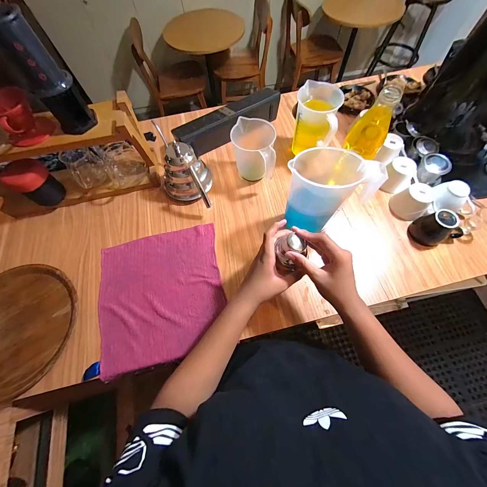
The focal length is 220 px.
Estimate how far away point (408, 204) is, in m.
0.555
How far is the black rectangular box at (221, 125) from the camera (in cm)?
71.0
